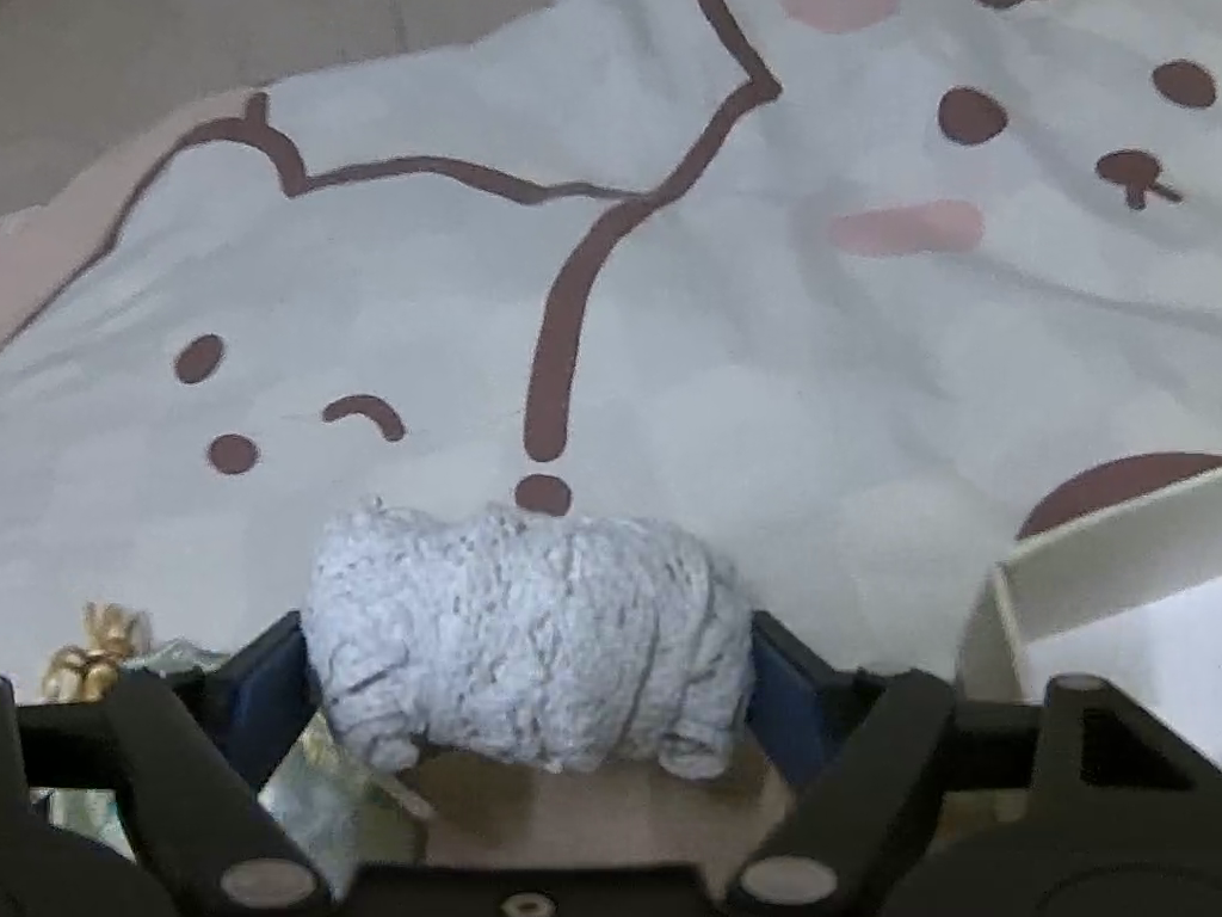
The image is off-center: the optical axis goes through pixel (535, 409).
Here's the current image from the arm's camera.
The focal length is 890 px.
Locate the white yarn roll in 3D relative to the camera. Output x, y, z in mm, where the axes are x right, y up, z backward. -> (3, -32, -114)
